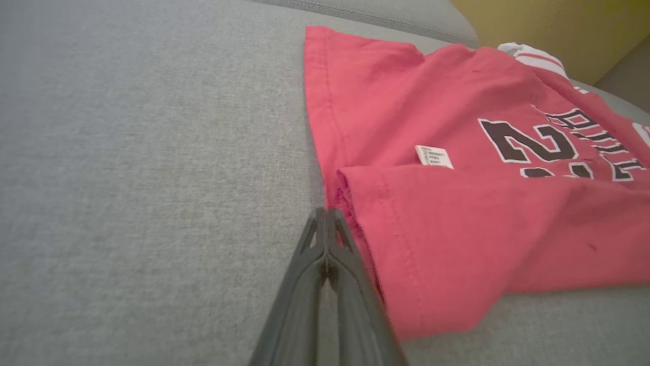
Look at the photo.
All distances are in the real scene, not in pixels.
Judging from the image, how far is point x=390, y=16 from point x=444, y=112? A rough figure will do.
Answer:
~407 mm.
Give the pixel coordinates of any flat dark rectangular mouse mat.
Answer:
I don't see any flat dark rectangular mouse mat in this image.
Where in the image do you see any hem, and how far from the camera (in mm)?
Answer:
x=361, y=213, 107 mm
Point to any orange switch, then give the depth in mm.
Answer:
I can't spot any orange switch.
